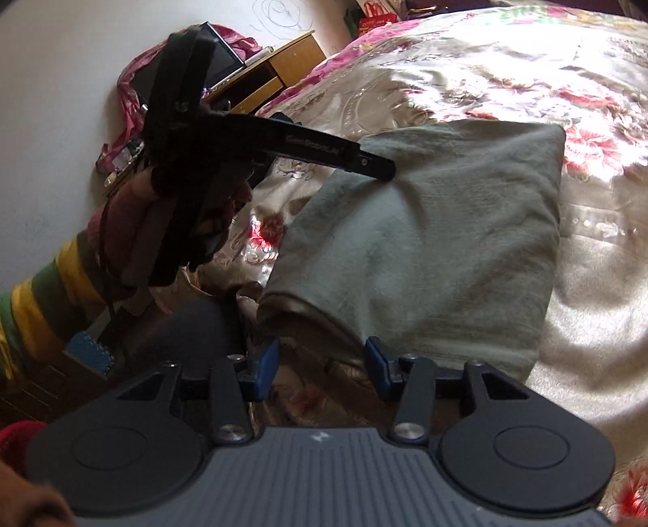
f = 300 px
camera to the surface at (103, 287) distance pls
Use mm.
Depth: 220 mm.
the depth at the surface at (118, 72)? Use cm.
It's about 112.1 cm away.
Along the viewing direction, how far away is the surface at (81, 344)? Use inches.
47.0 in, roughly.
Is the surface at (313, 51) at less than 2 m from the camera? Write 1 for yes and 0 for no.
1
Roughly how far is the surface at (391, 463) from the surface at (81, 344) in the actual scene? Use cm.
roughly 174.8 cm
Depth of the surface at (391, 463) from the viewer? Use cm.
About 4.7 cm from the camera.
